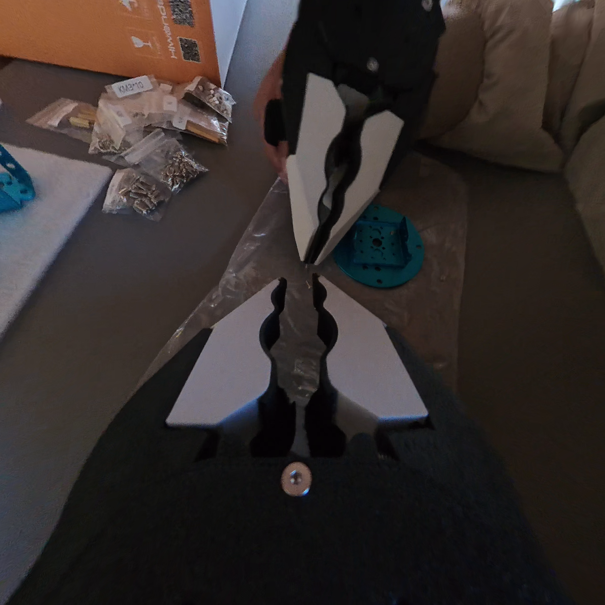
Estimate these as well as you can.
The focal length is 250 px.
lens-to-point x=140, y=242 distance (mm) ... 179
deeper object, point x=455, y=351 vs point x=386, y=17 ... point x=455, y=351
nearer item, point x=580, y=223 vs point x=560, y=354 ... point x=560, y=354
